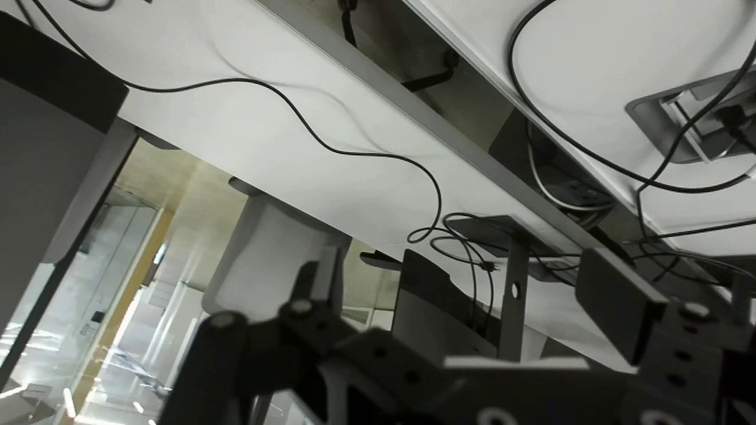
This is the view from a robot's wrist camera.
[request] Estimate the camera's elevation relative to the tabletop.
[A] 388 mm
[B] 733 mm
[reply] [A]
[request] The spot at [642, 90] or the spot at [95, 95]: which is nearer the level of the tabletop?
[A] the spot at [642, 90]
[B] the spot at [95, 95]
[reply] [A]
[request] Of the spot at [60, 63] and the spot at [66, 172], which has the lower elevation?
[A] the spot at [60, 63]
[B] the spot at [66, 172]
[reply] [A]
